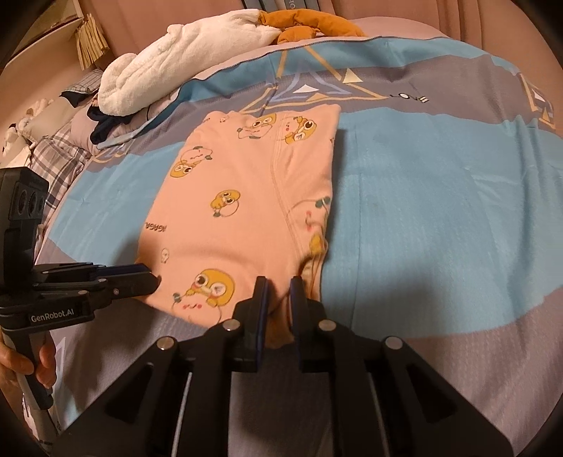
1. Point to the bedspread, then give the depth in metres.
x=441, y=196, 0.132 m
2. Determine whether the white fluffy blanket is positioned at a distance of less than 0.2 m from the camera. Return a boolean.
false
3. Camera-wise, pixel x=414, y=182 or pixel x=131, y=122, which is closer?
pixel x=414, y=182
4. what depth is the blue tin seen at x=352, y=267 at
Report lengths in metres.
not found
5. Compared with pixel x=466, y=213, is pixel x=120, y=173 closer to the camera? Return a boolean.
false
